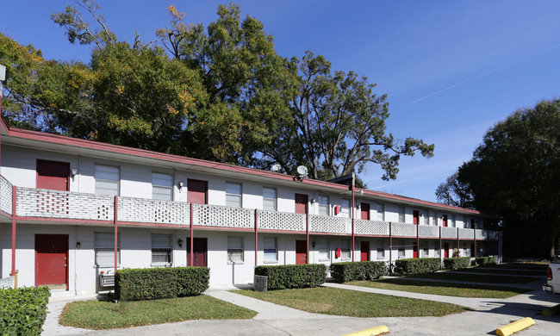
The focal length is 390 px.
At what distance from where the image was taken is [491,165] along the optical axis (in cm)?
3988

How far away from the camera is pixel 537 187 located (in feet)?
115

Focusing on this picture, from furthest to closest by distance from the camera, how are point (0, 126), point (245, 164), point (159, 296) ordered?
point (245, 164) → point (159, 296) → point (0, 126)

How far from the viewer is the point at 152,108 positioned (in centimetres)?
2539

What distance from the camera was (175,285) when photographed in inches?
572

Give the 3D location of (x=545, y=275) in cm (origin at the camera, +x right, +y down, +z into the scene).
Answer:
(1728, 698, 2562)

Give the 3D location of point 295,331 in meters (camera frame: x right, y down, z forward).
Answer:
(0.37, 3.78, 9.12)

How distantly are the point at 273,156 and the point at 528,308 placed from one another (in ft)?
95.8

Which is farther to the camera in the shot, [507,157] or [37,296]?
[507,157]

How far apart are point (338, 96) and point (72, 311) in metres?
33.2

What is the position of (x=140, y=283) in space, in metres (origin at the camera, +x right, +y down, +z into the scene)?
(-4.80, 4.00, 13.59)

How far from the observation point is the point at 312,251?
23.7 metres

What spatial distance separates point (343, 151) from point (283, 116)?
503 inches

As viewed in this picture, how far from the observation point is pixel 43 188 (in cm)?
1435

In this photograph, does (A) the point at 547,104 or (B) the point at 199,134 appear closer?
(B) the point at 199,134

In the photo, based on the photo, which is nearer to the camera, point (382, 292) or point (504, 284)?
point (382, 292)

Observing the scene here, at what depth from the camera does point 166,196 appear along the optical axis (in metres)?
17.5

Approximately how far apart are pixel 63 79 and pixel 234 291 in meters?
17.4

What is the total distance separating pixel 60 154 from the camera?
581 inches

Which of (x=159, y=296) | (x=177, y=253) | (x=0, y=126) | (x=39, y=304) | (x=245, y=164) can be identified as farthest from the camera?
(x=245, y=164)

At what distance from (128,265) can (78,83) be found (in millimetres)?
12893

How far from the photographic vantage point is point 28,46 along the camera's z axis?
88.1 ft

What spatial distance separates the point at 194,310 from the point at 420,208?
2645 centimetres
